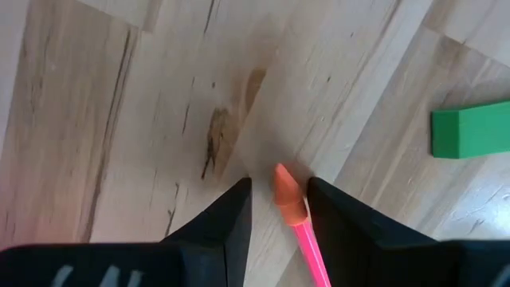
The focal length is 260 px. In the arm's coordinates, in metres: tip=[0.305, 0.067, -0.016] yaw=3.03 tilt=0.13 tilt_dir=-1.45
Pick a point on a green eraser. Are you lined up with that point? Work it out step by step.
Green eraser: pixel (469, 131)
Spot straight below the gripper: (285, 187)
Error right in the picture ≈ 0.067 m
Error up in the picture ≈ 0.026 m
Picture right, in the arm's axes = (cos(yaw), sin(yaw)) = (cos(3.03), sin(3.03)) = (-0.994, 0.111)
Picture up, in the arm's axes = (-sin(yaw), cos(yaw)) = (-0.111, -0.994)
Move = error right · picture right + error up · picture up = 0.067 · (-0.994, 0.111) + 0.026 · (-0.111, -0.994) = (-0.069, -0.018) m
New position = tip + move = (0.305, 0.067) + (-0.069, -0.018) = (0.236, 0.049) m
Distance to move = √((-0.069)² + (-0.018)²) = 0.071 m
Lined up (within 0.02 m)? 0.071 ≥ 0.02, so no
